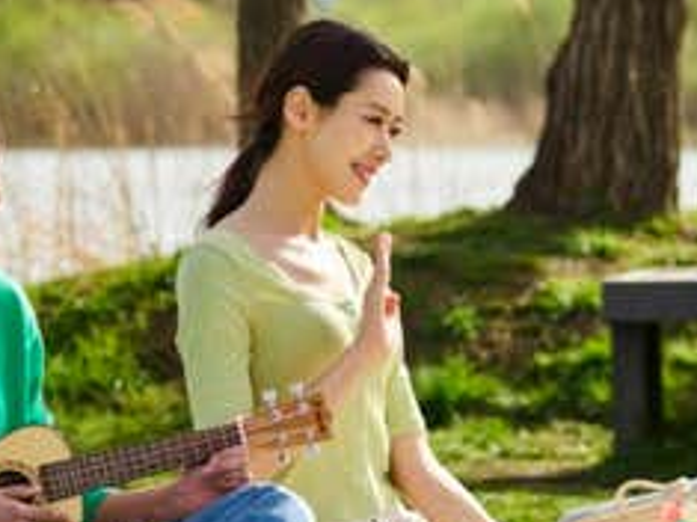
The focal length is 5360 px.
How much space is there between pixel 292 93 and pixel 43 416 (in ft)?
3.78

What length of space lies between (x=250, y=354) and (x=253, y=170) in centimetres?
40

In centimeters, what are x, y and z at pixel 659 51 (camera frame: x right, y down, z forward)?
(102, -68, 1748)

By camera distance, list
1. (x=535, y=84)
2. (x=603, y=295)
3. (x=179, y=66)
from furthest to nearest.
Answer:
(x=535, y=84), (x=179, y=66), (x=603, y=295)

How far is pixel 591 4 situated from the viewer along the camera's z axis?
1749 centimetres

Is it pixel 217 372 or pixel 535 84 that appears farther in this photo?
pixel 535 84

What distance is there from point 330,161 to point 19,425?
45.5 inches

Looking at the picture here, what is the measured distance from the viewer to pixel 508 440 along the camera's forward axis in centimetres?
1511

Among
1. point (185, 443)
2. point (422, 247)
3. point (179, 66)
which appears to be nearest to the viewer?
point (185, 443)

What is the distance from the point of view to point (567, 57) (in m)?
17.5

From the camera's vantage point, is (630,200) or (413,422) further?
(630,200)

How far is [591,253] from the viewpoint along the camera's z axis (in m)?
16.8

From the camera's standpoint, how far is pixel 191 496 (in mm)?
8116

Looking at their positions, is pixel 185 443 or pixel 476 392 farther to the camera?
pixel 476 392

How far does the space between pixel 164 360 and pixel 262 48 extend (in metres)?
2.14

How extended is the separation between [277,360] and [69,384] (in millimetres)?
6807

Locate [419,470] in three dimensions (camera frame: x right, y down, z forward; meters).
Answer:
(0.12, 0.37, 9.36)

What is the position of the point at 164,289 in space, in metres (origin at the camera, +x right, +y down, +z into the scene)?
(-0.56, 0.09, 16.37)

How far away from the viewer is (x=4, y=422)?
26.5ft

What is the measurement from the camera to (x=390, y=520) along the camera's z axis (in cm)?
922

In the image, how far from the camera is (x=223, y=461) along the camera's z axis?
814 cm

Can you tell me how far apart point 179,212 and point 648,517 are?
1651cm

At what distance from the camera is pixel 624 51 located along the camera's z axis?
685 inches
